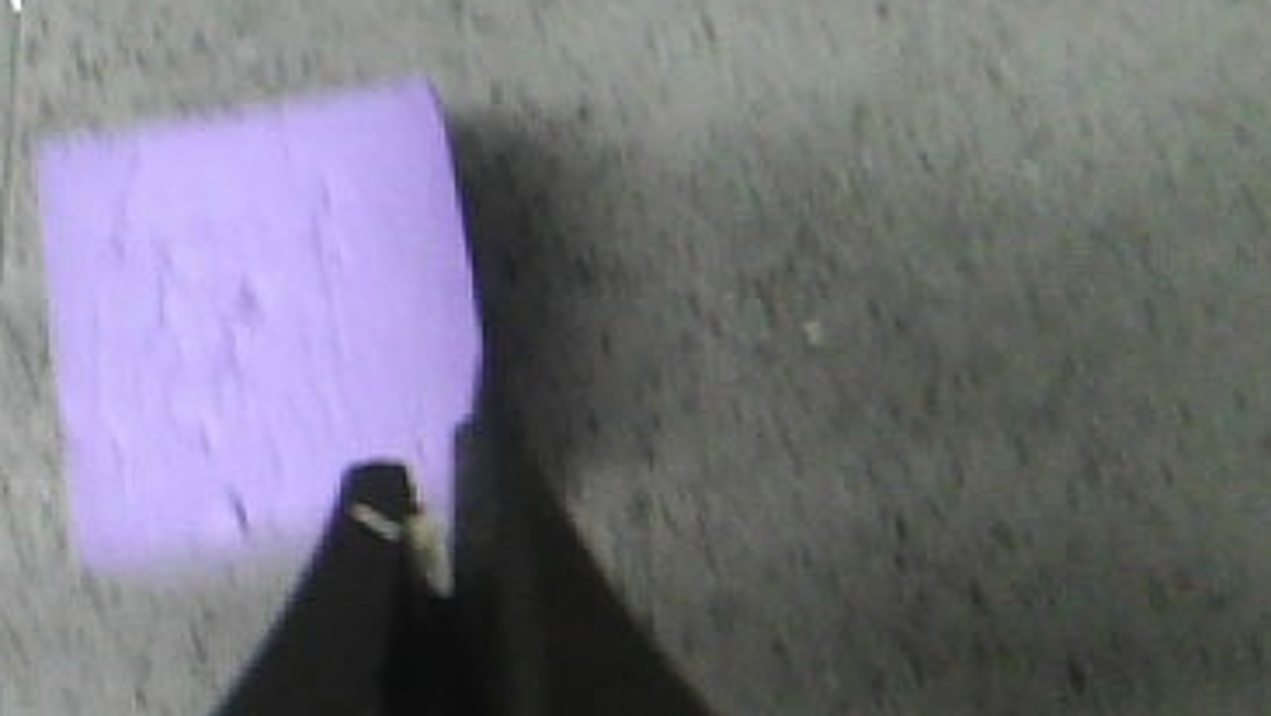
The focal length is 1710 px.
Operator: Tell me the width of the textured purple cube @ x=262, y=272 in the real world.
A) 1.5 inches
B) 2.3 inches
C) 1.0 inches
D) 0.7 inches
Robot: B
